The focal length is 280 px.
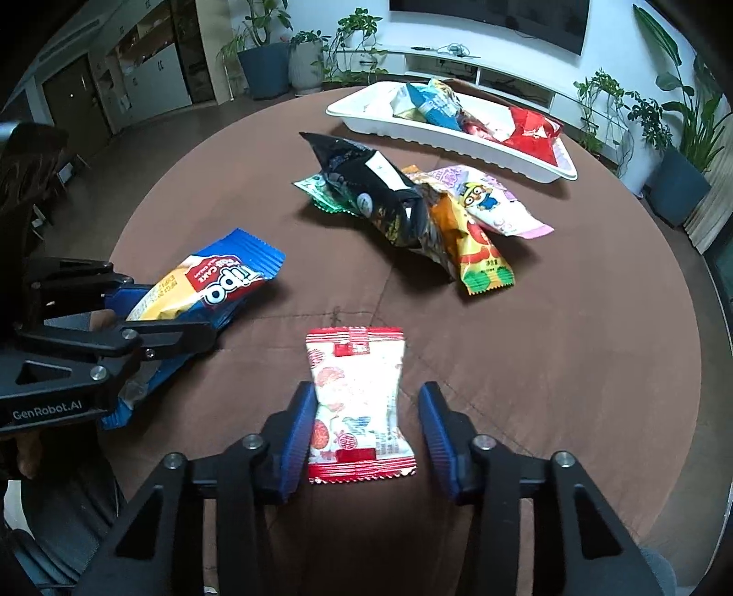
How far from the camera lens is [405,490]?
101 mm

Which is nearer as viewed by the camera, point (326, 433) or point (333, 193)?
point (326, 433)

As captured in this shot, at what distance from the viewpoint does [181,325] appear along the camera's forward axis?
10.4 cm

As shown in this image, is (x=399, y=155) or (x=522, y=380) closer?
(x=522, y=380)

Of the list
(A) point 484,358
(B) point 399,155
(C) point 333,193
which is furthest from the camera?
(B) point 399,155

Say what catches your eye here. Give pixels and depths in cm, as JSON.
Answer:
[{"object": "white tray", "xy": [440, 138], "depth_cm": 22.2}, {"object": "black bag", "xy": [367, 193], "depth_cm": 14.7}]

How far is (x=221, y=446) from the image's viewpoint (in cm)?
10.7

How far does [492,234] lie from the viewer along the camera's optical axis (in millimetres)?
172

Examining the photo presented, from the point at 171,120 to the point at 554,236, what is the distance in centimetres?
347.5

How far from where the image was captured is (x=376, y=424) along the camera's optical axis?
10.8 cm

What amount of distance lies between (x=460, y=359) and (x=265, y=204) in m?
0.172

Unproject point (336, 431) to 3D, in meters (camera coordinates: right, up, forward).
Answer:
(-0.013, -0.045, 0.106)

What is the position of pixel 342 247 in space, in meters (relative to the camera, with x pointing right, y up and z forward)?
(-0.015, 0.042, 0.165)

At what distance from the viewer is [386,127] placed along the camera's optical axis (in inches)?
9.11

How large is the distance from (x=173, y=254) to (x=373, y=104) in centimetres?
24.8

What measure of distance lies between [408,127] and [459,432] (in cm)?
25.9

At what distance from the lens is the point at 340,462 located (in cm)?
10.2

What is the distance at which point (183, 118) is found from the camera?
1.802 meters
